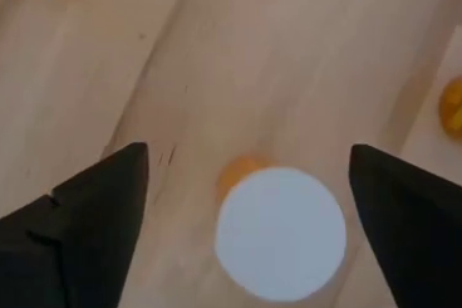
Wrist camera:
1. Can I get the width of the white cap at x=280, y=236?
5 cm
